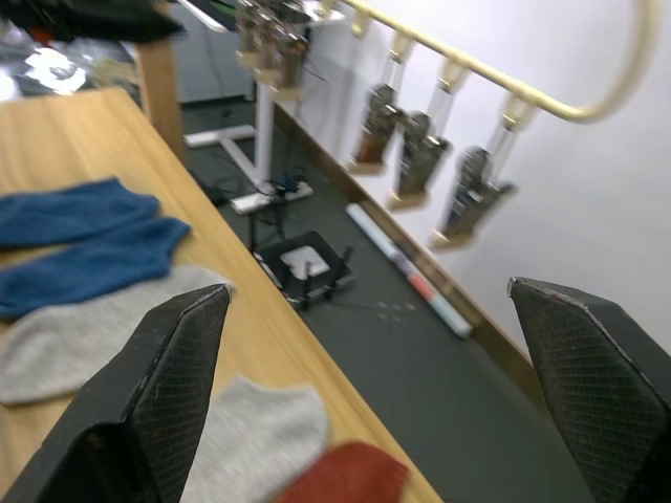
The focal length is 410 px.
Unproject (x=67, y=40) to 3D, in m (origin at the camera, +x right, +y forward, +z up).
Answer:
(-0.188, 0.283, 0.146)

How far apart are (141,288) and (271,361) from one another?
152 mm

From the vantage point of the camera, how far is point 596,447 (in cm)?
7.2

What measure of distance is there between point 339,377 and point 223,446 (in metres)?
0.117

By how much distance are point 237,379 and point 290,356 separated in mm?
54

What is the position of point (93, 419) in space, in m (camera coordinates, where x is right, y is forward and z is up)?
(-0.035, 0.058, -0.024)

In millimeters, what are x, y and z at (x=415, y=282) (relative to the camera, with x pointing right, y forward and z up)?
(259, 1352, -109)

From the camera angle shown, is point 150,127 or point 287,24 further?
point 150,127

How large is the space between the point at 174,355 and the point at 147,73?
2.271 ft

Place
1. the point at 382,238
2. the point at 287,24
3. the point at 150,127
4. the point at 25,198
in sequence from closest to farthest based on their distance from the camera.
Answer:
1. the point at 287,24
2. the point at 25,198
3. the point at 150,127
4. the point at 382,238

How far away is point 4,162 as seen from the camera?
1.677ft

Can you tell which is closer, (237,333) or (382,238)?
(237,333)

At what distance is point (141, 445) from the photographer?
6.1 cm

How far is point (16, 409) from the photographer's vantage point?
0.314 m

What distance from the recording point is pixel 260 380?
0.364 metres

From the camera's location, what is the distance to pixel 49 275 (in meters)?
0.392

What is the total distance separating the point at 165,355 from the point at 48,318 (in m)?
0.376

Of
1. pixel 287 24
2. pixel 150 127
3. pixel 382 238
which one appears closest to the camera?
pixel 287 24

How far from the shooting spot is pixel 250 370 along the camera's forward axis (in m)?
0.371

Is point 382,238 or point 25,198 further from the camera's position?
point 382,238

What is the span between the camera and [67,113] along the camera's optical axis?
612mm

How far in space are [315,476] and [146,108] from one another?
0.618 m

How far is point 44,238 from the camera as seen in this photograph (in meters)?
0.421
